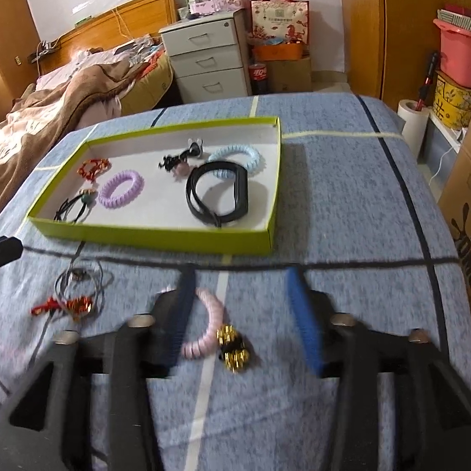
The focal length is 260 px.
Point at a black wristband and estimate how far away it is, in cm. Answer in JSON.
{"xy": [203, 213], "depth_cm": 20.2}
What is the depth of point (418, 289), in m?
0.141
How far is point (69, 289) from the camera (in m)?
0.190
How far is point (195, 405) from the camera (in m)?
0.121
